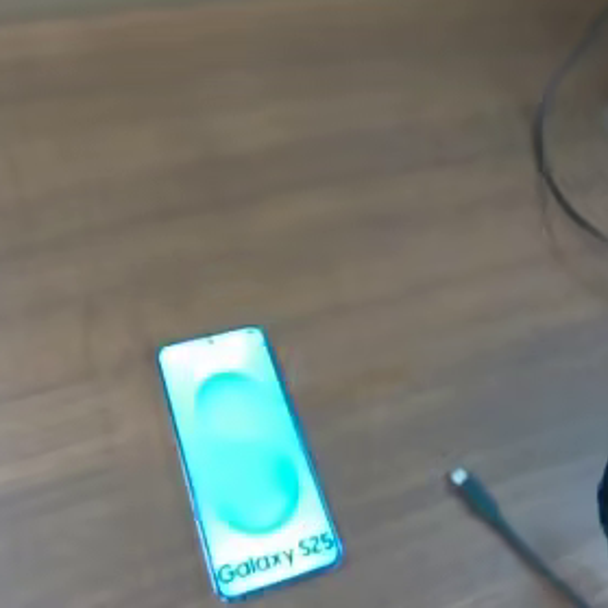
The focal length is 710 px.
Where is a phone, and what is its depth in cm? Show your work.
Position in the image: (271, 541)
Opposite edges: (186, 477), (302, 440)
Size in the image = sqrt((302 - 186)**2 + (477 - 440)**2) = 122 px
True size ~ 7.0 cm
Distance = focal length * true size / size in the image = 710 * 7.0 / 122 = 40.7 cm
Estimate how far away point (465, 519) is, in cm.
40.2
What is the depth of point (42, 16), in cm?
59.9
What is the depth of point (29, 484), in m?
0.379
